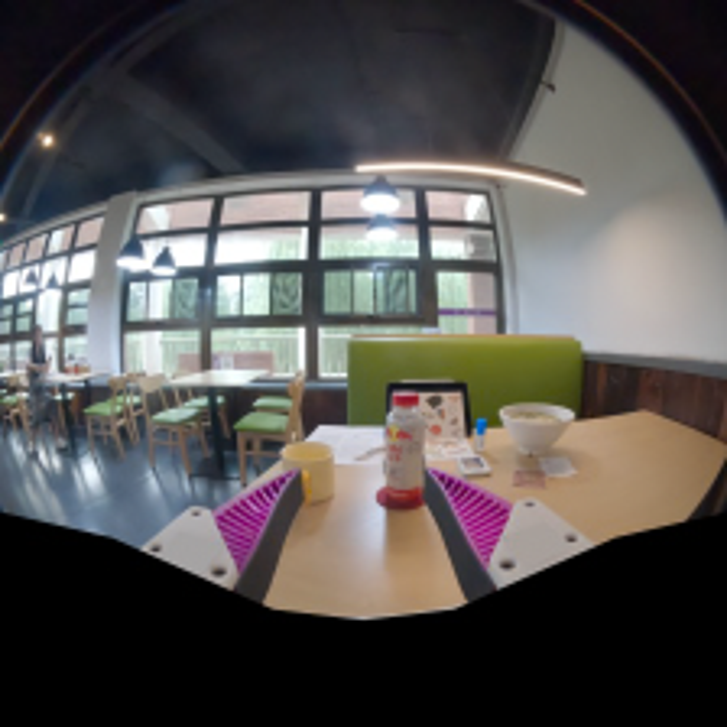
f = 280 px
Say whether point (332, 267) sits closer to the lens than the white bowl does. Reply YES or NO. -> NO
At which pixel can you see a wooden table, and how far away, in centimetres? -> (365, 553), 29 centimetres
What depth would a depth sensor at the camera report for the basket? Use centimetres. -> Not found
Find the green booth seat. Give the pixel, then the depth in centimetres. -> (472, 368), 128 centimetres
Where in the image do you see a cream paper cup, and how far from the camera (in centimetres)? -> (309, 468), 40 centimetres
